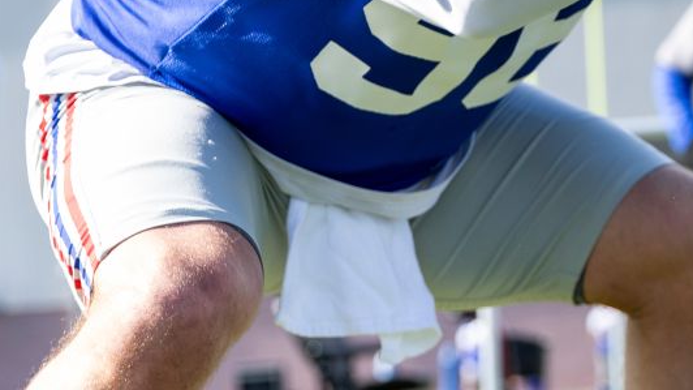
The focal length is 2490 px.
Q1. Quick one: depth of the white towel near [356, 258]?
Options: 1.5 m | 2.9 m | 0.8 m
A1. 2.9 m

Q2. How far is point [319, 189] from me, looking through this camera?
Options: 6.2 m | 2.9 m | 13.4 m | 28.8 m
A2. 2.9 m

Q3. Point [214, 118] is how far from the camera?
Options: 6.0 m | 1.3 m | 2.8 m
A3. 2.8 m

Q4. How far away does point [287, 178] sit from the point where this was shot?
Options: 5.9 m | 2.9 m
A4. 2.9 m

